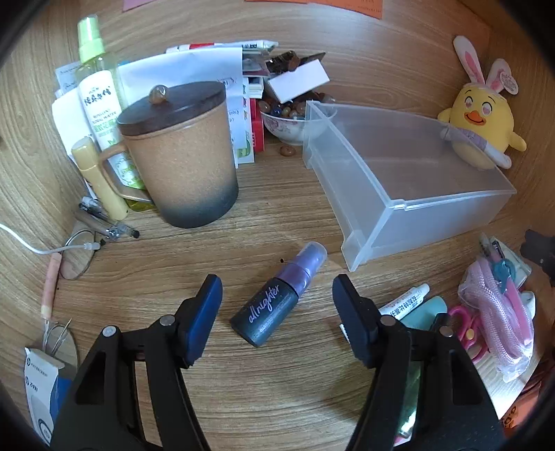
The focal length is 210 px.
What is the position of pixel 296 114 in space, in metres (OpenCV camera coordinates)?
(0.023, -0.131, 0.231)

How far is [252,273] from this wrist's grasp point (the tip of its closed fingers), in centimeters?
3.9

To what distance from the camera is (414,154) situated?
0.893 ft

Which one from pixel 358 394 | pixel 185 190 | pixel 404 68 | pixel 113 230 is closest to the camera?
pixel 358 394

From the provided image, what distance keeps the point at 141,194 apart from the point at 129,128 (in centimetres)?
9.2

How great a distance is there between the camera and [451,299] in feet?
0.46

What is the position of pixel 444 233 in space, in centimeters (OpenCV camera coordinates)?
(17.3, 1.0, 16.9)

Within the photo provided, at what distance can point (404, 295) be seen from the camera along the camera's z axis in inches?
5.37

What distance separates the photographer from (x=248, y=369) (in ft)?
0.39

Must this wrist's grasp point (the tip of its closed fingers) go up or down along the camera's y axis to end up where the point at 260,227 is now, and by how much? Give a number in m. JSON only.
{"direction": "up", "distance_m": 0.032}

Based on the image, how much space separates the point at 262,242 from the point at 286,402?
0.427ft

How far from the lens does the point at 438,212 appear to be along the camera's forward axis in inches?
4.84

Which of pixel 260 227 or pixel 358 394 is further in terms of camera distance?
pixel 260 227

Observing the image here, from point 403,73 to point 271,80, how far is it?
260 mm

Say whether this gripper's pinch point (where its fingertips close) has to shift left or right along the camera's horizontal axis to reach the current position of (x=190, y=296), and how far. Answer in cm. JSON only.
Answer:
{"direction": "left", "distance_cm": 6.7}

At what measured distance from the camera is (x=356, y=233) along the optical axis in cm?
14.7

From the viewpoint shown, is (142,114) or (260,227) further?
(260,227)

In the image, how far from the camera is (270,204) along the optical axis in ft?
0.70

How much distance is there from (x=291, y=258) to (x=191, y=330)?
0.11 meters

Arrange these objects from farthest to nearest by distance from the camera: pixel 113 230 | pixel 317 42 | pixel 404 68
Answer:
pixel 404 68 → pixel 317 42 → pixel 113 230

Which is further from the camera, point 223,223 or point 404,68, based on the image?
point 404,68

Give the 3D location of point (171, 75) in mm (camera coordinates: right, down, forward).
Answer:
(-92, -130, 135)

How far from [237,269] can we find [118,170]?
0.15m

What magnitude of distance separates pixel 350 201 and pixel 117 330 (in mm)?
163

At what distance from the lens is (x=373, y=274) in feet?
0.53

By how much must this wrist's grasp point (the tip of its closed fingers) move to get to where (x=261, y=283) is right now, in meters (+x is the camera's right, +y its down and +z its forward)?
(-0.012, 0.011, 0.029)

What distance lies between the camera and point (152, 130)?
107 millimetres
